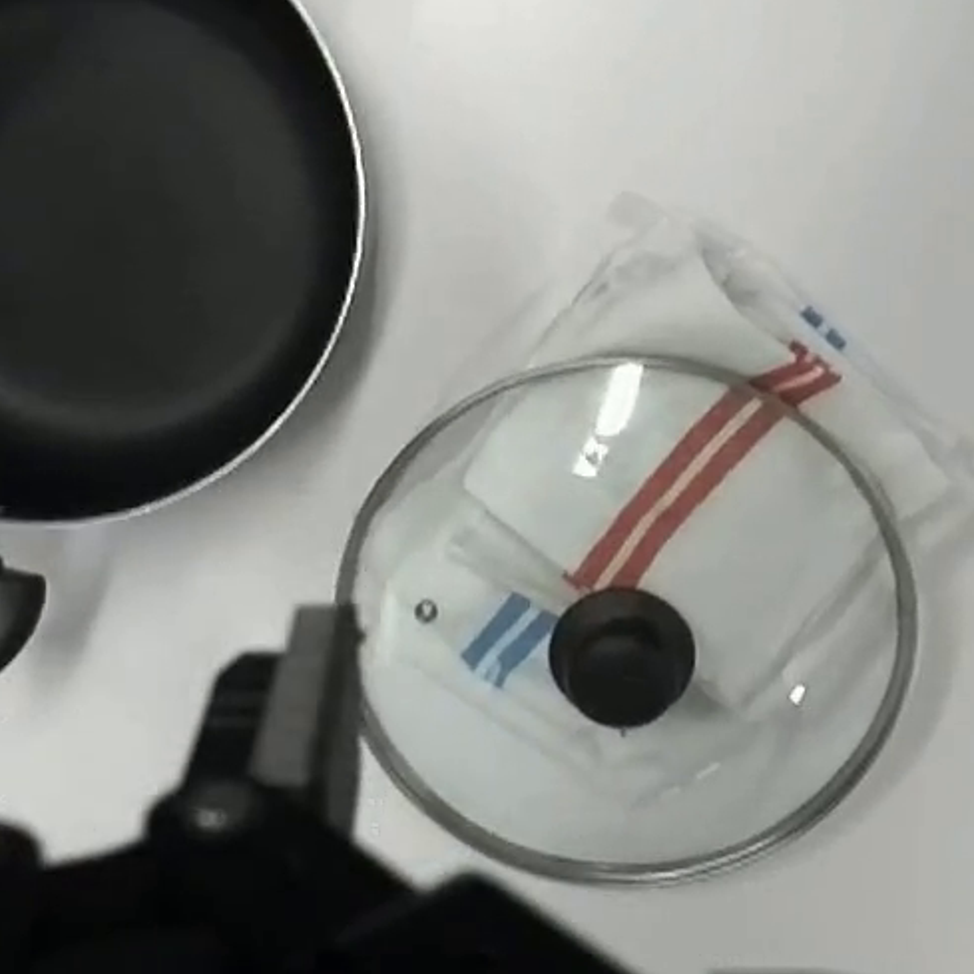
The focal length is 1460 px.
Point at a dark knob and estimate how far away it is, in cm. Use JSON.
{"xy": [622, 648], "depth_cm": 57.5}
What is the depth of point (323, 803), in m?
0.123
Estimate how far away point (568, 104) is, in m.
0.623
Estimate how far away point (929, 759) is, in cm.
65.9
